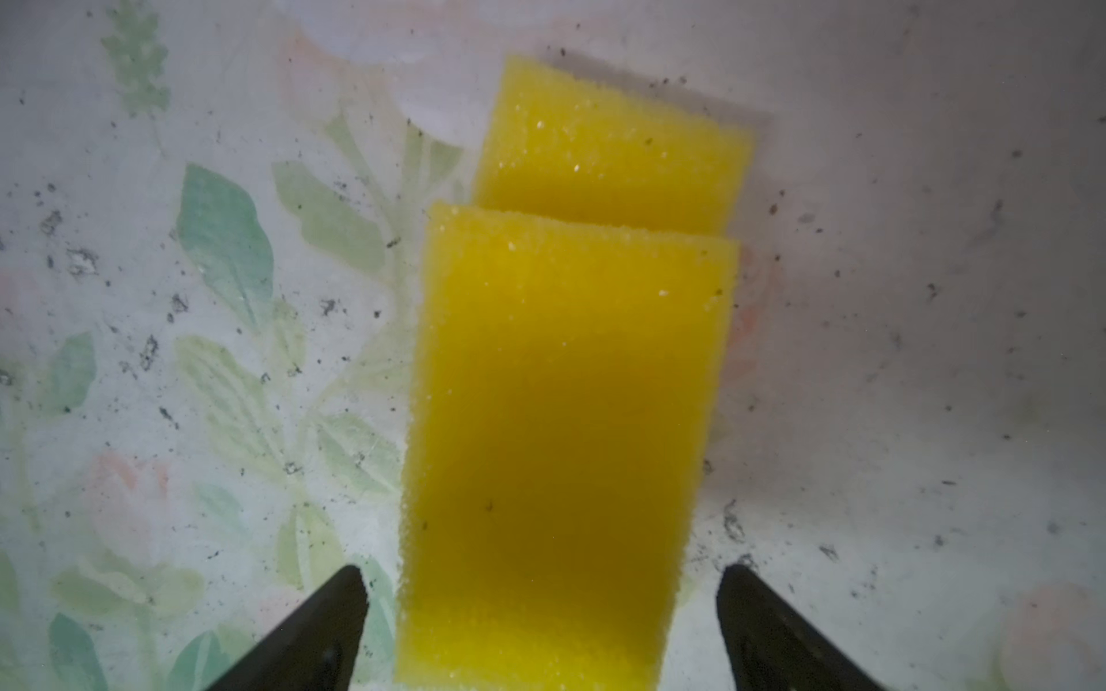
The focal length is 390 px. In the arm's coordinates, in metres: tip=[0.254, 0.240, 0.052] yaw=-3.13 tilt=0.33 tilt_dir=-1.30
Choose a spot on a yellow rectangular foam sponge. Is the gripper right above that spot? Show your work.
Yellow rectangular foam sponge: at (574, 320)
Spot straight below the gripper: (545, 582)
Offset right in the picture ≈ 0.006 m
Offset up in the picture ≈ 0.060 m
Picture right, in the arm's axes = (cos(yaw), sin(yaw)) = (cos(-3.13), sin(-3.13)) = (-1.000, -0.012)
Picture up, in the arm's axes = (-sin(yaw), cos(yaw)) = (0.012, -1.000)
Move = offset right × picture right + offset up × picture up = 0.006 × (-1.000, -0.012) + 0.060 × (0.012, -1.000) = (-0.005, -0.060) m
New position = tip + move = (0.254, 0.240) + (-0.005, -0.060) = (0.249, 0.180) m
Distance to move = √((-0.005)² + (-0.060)²) = 0.060 m
Lined up (within 0.02 m)? 0.060 ≥ 0.02, so no
